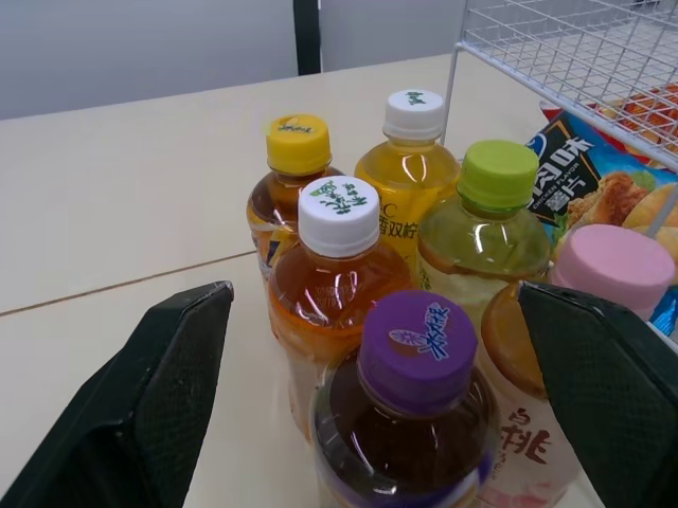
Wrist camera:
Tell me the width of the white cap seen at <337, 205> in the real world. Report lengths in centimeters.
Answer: approximately 2.8 centimeters
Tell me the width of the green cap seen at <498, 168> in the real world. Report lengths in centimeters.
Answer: approximately 2.8 centimeters
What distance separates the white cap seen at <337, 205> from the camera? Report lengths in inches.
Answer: approximately 5.7 inches
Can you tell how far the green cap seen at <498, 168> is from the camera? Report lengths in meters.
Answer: approximately 0.160 meters
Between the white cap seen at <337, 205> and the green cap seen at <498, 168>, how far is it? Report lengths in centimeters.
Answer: approximately 6.6 centimeters
